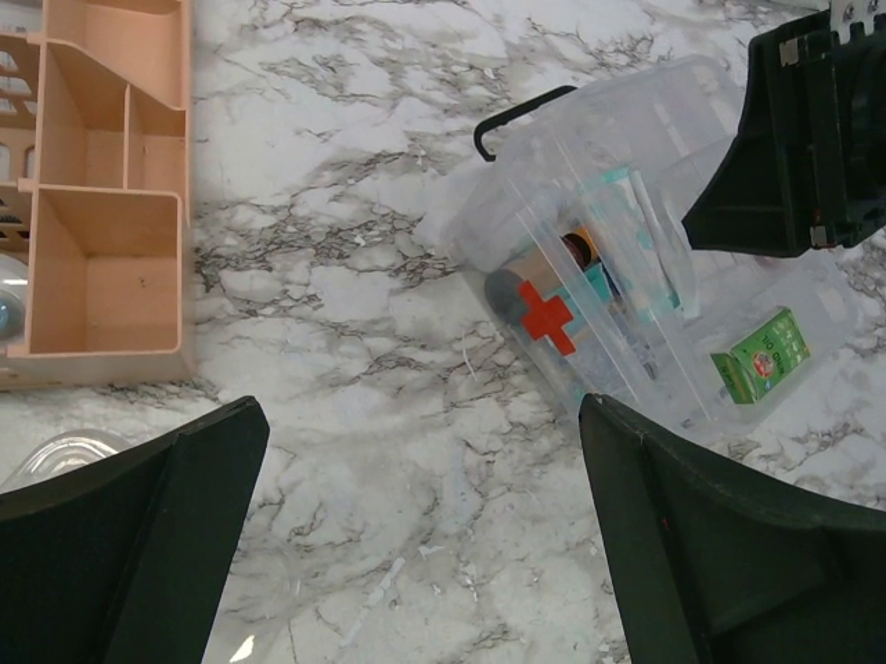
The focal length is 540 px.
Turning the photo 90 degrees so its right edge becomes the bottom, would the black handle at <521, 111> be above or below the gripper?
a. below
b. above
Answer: a
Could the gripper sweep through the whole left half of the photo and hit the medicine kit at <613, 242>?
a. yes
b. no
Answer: b
